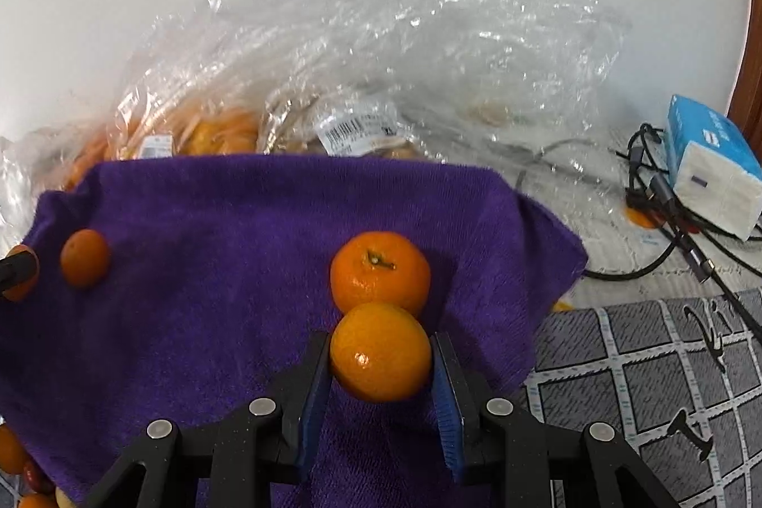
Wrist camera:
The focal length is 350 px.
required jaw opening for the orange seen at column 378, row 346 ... 3.1 centimeters.
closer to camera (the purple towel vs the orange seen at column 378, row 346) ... The orange.
